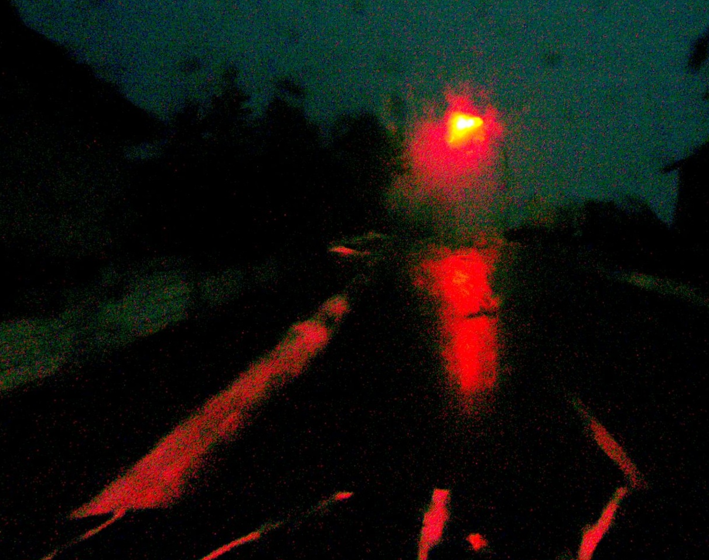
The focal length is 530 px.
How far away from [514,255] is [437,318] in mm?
12870

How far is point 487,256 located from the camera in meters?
20.3

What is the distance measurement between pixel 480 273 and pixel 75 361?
1090 cm

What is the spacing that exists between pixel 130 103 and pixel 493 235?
2374 centimetres

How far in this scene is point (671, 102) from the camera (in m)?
1.42

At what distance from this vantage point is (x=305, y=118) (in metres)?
48.1

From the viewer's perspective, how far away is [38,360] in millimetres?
6373

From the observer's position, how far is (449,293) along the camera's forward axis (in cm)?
1126

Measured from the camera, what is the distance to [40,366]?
6.05 m

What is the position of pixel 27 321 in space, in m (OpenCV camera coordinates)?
(-5.03, 0.60, 9.48)

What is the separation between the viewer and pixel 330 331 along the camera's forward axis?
8102 mm

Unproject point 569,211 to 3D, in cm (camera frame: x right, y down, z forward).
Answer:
(1493, -460, 3484)

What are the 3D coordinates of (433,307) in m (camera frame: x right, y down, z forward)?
(1.49, 0.52, 9.76)

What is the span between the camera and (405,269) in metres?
17.6

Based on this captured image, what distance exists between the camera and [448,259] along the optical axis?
20.1 metres
